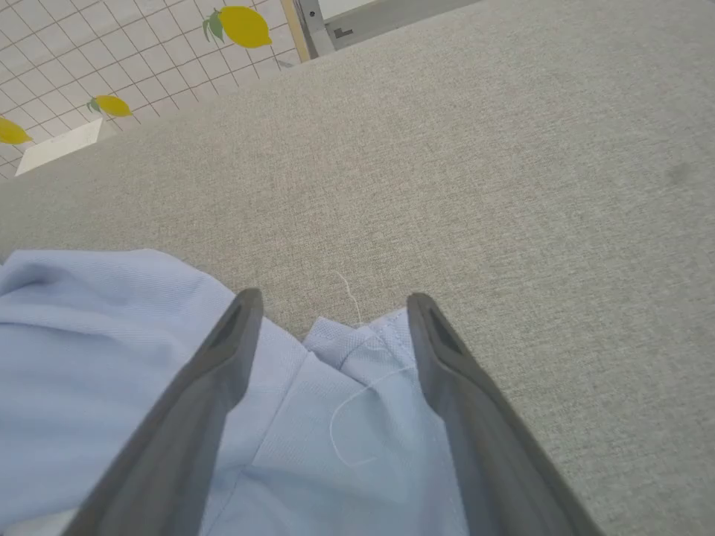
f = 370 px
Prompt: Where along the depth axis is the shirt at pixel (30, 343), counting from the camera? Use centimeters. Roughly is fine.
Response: 16

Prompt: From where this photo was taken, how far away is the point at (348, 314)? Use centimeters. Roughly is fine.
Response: 18

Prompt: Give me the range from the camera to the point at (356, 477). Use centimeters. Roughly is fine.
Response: 14

